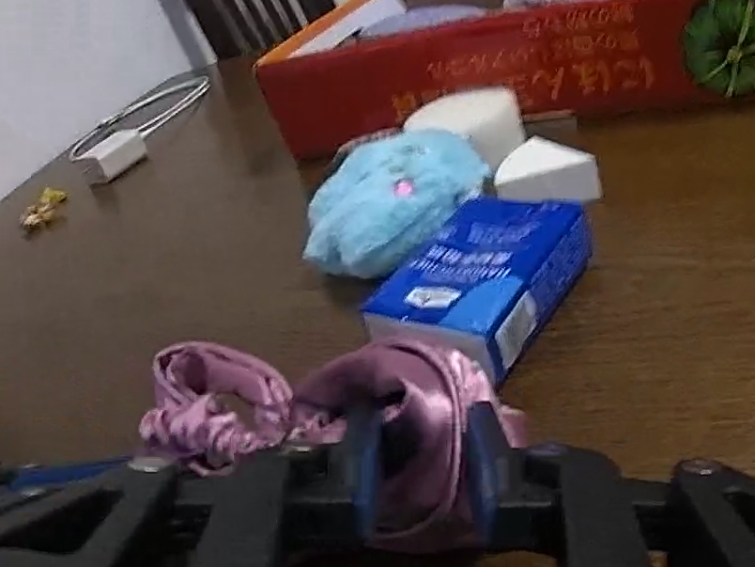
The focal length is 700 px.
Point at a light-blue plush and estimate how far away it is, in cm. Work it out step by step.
Position in the image: (398, 188)
Edges: (316, 264), (454, 135)
Apparent size = √((454 - 316)² + (264 - 135)²) = 189 px
Physical size ≈ 8.2 cm
Depth = focal length · physical size / apparent size = 700 · 8.2 / 189 = 30.4 cm
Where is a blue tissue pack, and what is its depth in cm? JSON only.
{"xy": [502, 264], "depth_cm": 23.0}
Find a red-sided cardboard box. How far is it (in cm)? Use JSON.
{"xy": [664, 48], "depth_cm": 32.8}
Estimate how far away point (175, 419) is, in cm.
16.6
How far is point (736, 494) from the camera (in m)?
0.08
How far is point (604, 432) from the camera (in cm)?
19.0
